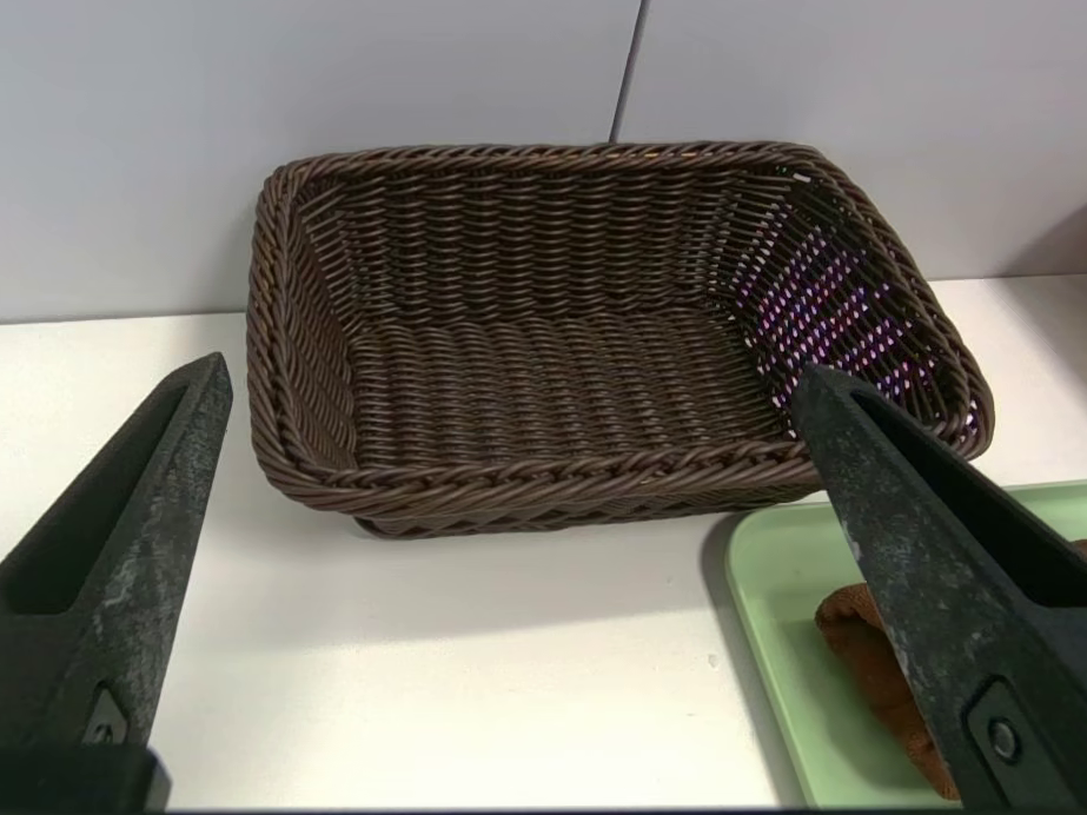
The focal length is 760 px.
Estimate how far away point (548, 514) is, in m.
0.35
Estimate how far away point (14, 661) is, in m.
0.07
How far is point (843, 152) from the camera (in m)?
0.41
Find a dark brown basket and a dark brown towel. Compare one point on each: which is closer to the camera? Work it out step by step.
Dark brown basket: at (543, 315), depth ≈ 44.0 cm
Dark brown towel: at (847, 617), depth ≈ 31.7 cm
Depths: 31.7 < 44.0
Closer: dark brown towel
